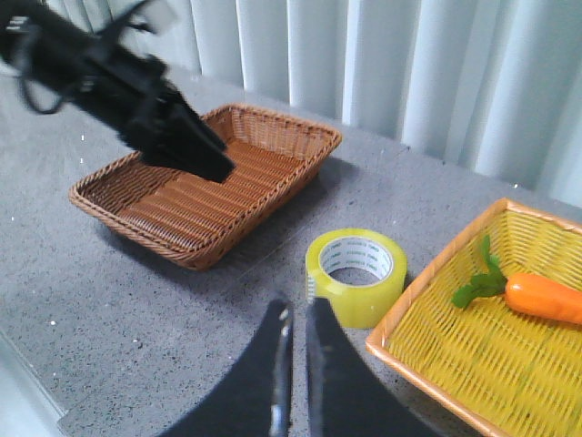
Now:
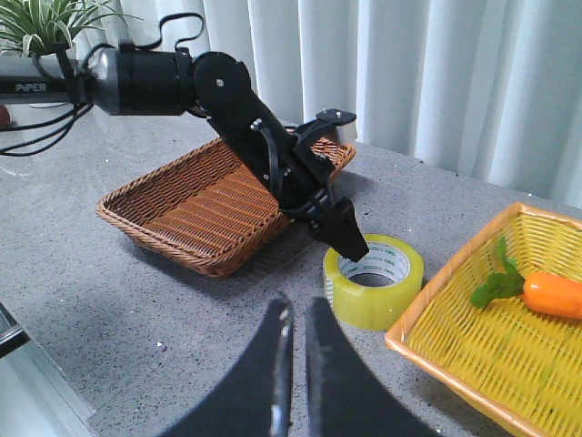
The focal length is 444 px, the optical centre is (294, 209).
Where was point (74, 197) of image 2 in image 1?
[47, 177]
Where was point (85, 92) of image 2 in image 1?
moved
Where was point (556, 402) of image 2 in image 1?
[533, 406]
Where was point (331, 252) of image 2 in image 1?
[314, 246]
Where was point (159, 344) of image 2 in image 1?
[135, 341]
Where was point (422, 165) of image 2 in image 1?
[409, 151]
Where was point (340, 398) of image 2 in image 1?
on the gripper
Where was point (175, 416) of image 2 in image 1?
[150, 417]
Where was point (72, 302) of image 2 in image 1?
[44, 294]
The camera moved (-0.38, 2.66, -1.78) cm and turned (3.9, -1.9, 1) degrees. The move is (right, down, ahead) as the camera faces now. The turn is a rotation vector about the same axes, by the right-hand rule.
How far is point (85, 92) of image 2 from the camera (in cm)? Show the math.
Same point in image 1: it moved, so can't triangulate
Depth ~ 38.1 cm
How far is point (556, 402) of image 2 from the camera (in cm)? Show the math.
Same point in image 1: (533, 406)
Lens distortion: small
Corrected for the turn = (533, 406) rotated by (-3.9, 1.9, -1) degrees = (565, 443)
Parallax in y = 443 - 402 = 41 px
Pixels from centre = 443 - 209 = 234 px
Depth = (focal length * move down - pixels from centre * move ahead) / parallax = (444 * 2.66 - 234 * (-1.78)) / 41 = (1181.04 - (-416.52)) / 41 = 1597.56 / 41 = 39.0 cm
